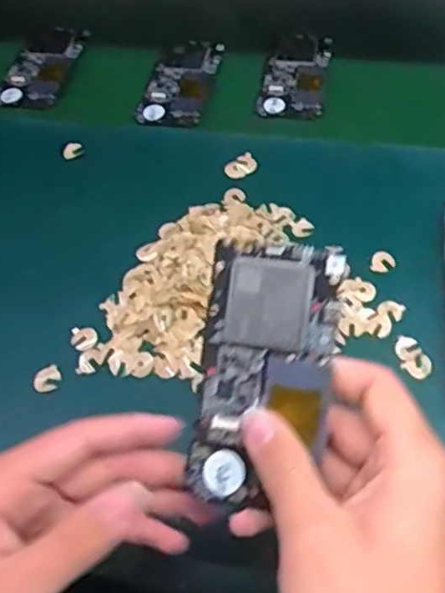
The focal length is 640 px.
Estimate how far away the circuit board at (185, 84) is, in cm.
61.9
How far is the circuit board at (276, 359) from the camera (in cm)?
30.8
